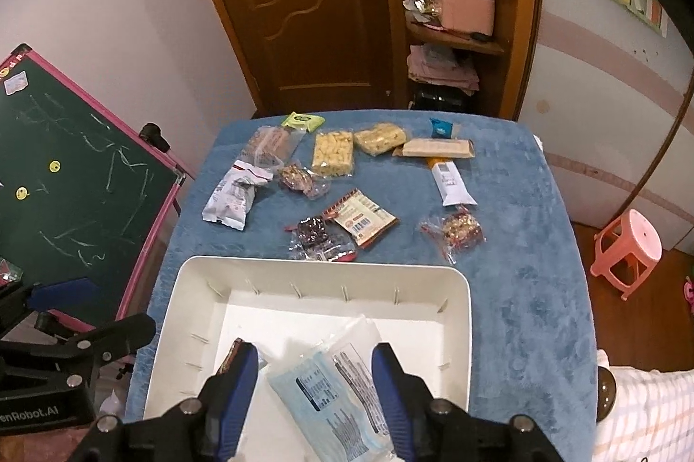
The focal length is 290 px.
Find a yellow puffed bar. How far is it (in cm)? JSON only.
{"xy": [334, 153], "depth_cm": 43.9}
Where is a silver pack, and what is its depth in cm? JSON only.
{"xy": [230, 202], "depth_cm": 42.6}
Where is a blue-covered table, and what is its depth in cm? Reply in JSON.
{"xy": [528, 317], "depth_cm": 29.6}
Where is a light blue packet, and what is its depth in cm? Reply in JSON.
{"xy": [327, 403], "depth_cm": 28.4}
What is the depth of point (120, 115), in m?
0.77
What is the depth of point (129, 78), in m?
0.73
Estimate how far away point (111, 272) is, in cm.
59.4
